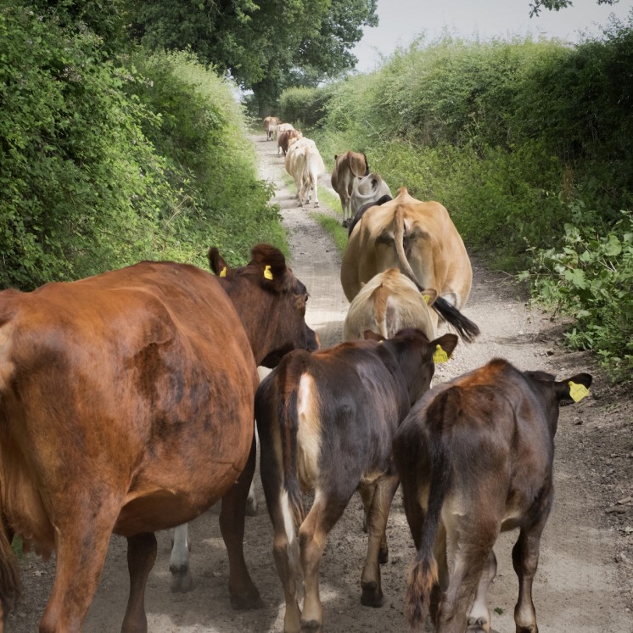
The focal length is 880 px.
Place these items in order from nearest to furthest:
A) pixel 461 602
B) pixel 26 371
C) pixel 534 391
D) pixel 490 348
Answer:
pixel 26 371, pixel 461 602, pixel 534 391, pixel 490 348

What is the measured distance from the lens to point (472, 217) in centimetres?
1775

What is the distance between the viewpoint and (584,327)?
1032 centimetres

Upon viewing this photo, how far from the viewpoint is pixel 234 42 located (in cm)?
3412

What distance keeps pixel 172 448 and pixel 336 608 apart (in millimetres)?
1824

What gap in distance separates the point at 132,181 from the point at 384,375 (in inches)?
226

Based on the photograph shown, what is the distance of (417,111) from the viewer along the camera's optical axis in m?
27.5

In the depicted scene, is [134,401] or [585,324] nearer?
[134,401]

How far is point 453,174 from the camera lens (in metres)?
21.2

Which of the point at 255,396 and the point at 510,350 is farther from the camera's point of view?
the point at 510,350

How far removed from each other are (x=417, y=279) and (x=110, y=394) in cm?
601

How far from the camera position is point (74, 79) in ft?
31.8

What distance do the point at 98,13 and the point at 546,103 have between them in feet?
37.4

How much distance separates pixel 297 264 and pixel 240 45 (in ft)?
69.1

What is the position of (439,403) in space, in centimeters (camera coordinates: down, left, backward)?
(41, -58, -416)

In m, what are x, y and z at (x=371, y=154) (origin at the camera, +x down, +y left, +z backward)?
(-5.26, -1.77, -28.45)

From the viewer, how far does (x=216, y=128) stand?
17.1 meters

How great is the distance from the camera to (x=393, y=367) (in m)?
5.46

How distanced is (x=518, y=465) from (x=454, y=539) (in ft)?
1.74

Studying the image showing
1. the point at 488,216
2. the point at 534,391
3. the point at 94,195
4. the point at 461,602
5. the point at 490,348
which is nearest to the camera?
the point at 461,602

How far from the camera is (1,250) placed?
24.8 ft

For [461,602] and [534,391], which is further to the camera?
[534,391]

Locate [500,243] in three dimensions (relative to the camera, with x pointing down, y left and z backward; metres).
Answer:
(-1.39, -3.48, -16.62)
